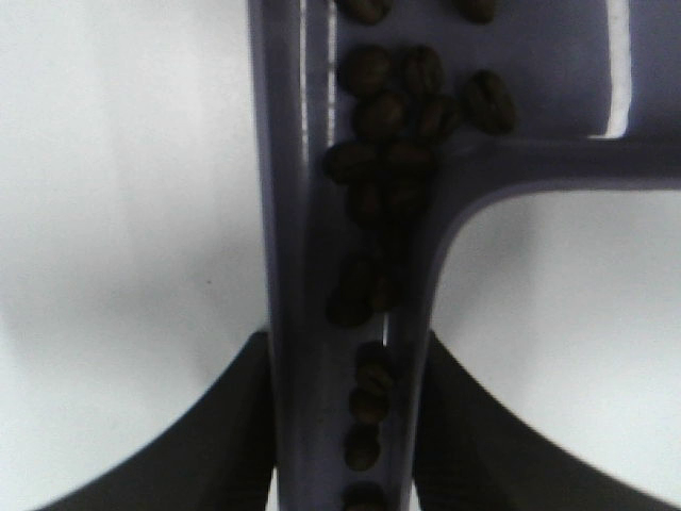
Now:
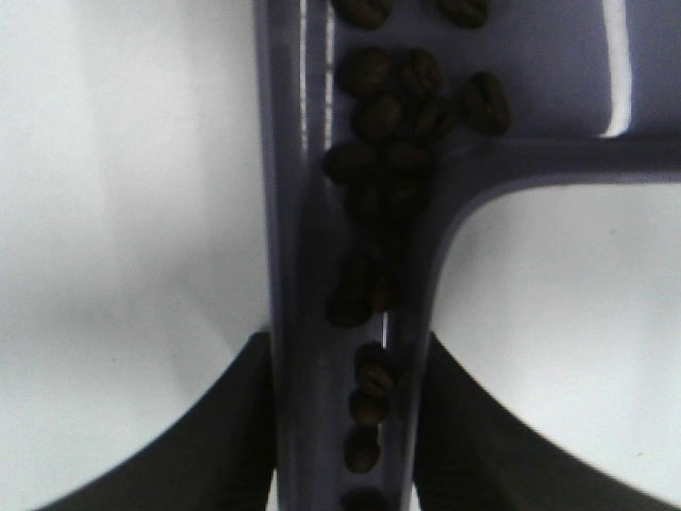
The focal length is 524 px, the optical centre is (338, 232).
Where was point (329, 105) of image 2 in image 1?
moved
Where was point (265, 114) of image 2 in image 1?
moved
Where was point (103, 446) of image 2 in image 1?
[190, 376]
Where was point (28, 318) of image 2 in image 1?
[117, 231]
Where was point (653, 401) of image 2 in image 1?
out of view
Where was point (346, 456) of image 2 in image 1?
moved
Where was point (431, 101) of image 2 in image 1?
moved
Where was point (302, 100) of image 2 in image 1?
moved
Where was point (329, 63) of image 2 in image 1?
moved
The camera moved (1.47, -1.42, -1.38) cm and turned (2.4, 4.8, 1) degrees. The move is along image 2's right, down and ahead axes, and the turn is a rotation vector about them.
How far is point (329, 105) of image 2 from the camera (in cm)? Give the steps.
Same point in image 1: it moved, so can't triangulate
Estimated depth ≈ 9.9 cm
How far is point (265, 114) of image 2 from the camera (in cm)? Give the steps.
Same point in image 1: it moved, so can't triangulate
Estimated depth ≈ 10.1 cm
